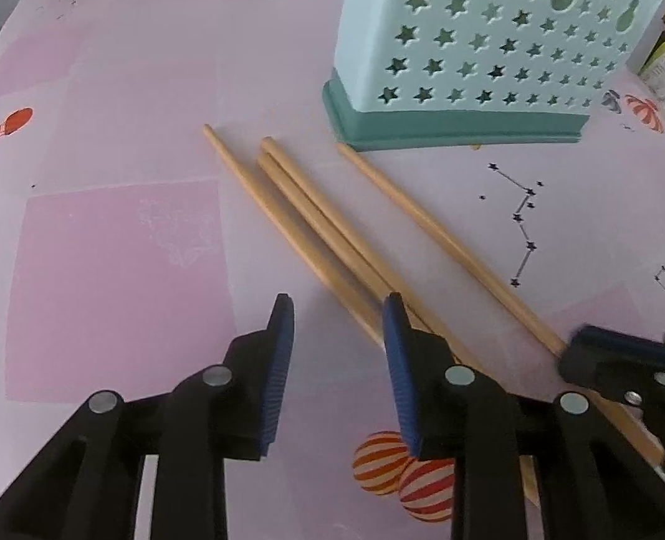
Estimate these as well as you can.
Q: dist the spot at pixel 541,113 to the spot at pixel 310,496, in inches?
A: about 9.2 in
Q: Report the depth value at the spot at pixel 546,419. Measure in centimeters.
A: about 7.0 cm
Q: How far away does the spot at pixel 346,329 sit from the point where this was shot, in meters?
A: about 0.142 m
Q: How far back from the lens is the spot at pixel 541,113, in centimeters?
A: about 19.6 cm
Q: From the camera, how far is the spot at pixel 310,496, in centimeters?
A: about 11.2 cm
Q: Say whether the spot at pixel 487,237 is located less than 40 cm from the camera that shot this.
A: yep
